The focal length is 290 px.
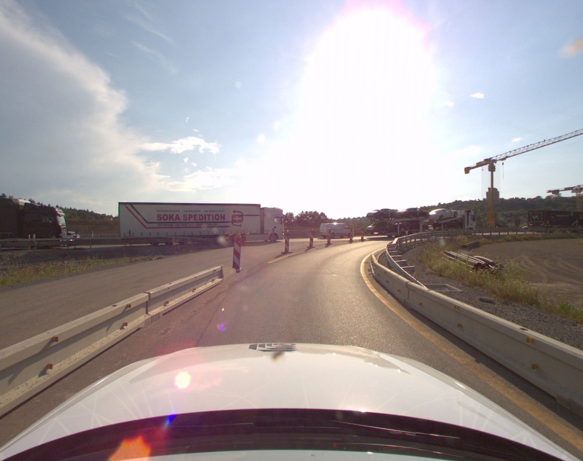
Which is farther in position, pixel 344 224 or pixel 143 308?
pixel 344 224

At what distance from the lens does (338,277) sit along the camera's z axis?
1037 centimetres

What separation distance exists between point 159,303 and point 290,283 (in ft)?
14.5

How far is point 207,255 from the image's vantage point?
17.1 metres

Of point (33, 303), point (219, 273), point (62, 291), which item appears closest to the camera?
point (33, 303)

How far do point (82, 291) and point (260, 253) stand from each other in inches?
487

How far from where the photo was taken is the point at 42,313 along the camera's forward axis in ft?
16.2

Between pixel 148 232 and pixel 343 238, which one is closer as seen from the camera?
pixel 148 232

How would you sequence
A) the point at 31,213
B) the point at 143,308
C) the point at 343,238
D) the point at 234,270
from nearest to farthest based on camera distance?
the point at 143,308 < the point at 234,270 < the point at 31,213 < the point at 343,238

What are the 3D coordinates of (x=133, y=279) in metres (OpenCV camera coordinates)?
(-5.13, 1.55, 8.89)

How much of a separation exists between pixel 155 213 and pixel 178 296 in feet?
74.4

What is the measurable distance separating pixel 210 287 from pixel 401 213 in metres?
37.5

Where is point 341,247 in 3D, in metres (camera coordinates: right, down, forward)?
(3.97, 1.38, 23.96)

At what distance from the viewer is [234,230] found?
1153 inches

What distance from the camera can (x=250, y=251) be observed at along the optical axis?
19.8 m

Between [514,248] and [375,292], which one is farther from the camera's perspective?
[514,248]

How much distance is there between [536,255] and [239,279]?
77.5 feet

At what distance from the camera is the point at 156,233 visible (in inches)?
1021

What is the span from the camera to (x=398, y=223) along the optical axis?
39497 millimetres

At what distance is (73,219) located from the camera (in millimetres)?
43821

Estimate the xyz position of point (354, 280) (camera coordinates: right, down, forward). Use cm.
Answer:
(205, 164, 980)

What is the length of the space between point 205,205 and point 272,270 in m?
18.5

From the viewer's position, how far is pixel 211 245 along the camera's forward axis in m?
25.1
